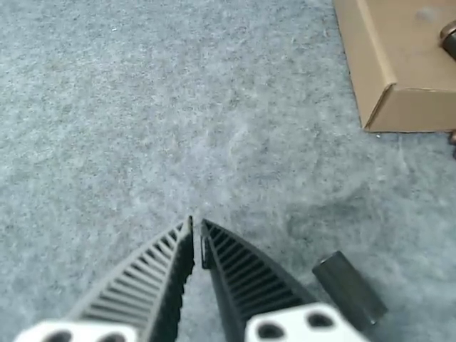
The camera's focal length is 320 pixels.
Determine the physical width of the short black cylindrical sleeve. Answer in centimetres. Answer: Around 1.8 cm.
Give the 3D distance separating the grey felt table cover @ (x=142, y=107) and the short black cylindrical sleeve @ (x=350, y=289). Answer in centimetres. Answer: Around 16.6 cm.
